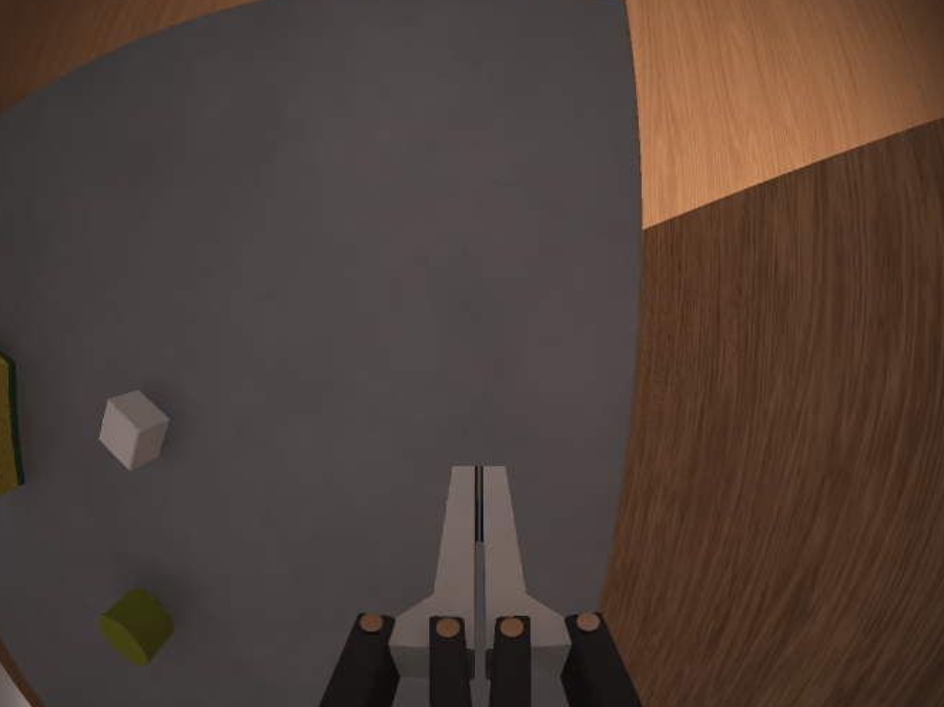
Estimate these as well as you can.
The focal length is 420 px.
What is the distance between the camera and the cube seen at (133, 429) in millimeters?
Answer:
136 millimeters
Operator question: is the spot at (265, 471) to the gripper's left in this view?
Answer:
yes
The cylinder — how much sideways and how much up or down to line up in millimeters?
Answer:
left: 202 millimeters, down: 120 millimeters
